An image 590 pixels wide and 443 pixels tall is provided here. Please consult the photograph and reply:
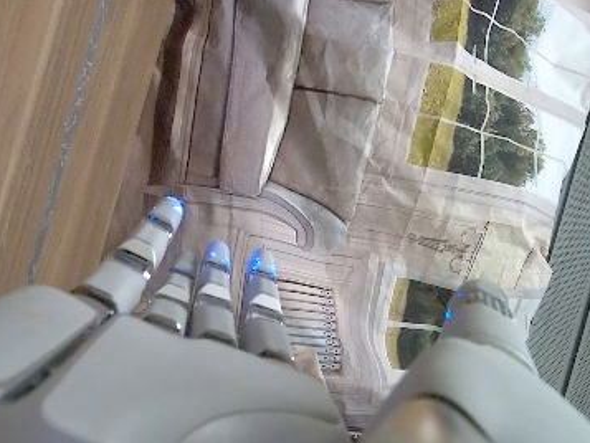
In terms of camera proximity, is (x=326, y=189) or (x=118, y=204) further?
(x=326, y=189)

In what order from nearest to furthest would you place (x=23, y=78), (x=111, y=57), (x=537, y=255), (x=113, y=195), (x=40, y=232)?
(x=23, y=78) < (x=40, y=232) < (x=111, y=57) < (x=113, y=195) < (x=537, y=255)

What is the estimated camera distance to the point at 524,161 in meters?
0.71

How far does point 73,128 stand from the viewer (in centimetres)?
35.0

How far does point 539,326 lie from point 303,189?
4.106 ft

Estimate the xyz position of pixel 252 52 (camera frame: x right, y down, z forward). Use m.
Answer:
(-0.075, -0.258, 0.633)

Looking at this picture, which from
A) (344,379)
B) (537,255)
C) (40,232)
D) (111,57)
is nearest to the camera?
(40,232)

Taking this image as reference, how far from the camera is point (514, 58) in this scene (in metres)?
0.74

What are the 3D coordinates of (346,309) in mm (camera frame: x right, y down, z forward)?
(89, 150, 675)

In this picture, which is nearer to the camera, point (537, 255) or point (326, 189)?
point (326, 189)

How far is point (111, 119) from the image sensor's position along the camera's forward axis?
1.489ft

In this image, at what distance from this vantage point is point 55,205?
350 millimetres

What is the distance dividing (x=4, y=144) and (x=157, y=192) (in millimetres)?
333

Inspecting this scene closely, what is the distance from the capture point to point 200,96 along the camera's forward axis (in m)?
0.59

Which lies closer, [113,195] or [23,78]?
[23,78]

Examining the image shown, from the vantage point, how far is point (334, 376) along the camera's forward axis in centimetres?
61.4

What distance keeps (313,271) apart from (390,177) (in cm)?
19.6

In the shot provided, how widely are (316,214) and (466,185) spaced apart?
25.1 cm

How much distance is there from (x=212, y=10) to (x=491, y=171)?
0.53 m

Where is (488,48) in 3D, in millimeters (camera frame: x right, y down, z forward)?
(327, -272, 708)

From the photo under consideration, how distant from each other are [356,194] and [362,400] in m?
0.33

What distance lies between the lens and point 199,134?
57.8cm

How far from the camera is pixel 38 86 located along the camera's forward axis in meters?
0.27
